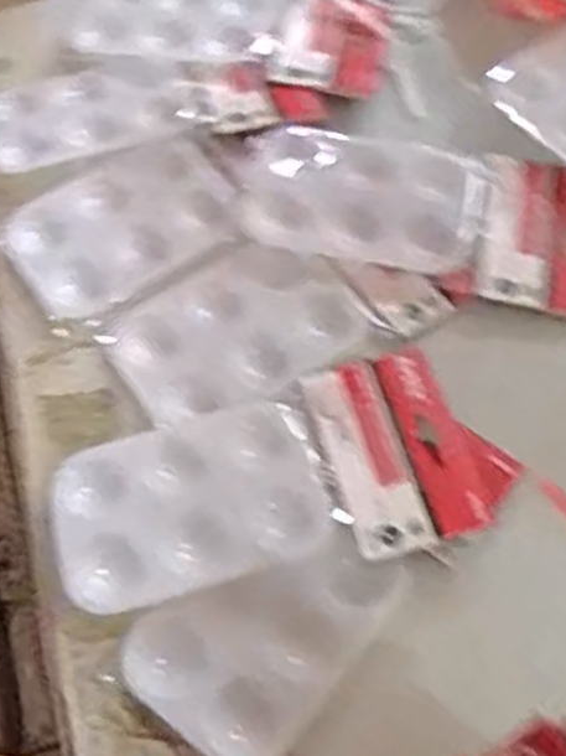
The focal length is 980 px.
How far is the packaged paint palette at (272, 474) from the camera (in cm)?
46.3
